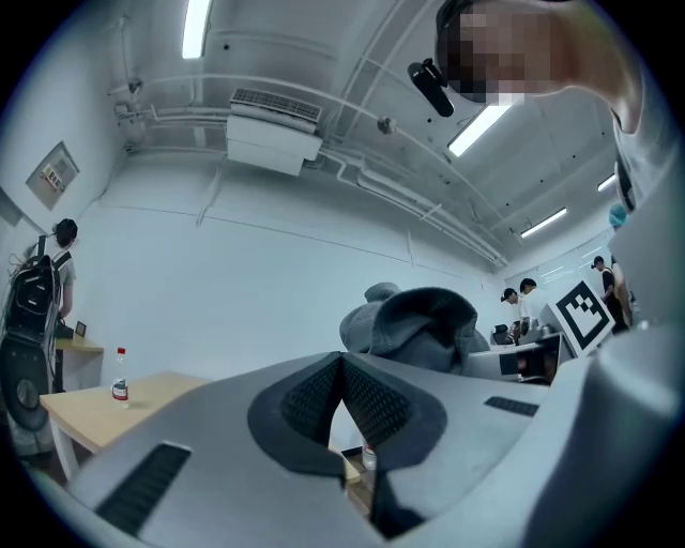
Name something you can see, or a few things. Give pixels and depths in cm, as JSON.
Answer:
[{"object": "cloth", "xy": [416, 325], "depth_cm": 11.5}]

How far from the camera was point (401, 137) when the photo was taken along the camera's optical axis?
1.940 meters

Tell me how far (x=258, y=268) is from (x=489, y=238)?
5181 millimetres

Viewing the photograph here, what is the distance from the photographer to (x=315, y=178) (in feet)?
7.068

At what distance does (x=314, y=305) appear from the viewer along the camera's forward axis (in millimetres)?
1487

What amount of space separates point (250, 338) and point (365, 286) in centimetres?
125.5

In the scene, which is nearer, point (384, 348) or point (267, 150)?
point (384, 348)

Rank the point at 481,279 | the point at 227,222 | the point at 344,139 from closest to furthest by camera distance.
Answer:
the point at 227,222
the point at 344,139
the point at 481,279

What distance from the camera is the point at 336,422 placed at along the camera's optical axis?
1.107 meters

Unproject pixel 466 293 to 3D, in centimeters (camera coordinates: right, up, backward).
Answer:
(248.7, -42.3, -276.9)

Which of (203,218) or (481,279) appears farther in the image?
(481,279)

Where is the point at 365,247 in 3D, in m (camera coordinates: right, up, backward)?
(0.296, 0.317, -2.015)

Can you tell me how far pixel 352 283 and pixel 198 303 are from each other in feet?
4.837

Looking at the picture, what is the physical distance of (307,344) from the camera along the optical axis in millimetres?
1334

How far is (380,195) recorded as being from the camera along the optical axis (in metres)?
1.939

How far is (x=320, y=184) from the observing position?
7.035ft

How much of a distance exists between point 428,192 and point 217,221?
2.932 m

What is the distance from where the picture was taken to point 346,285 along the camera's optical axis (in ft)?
5.605
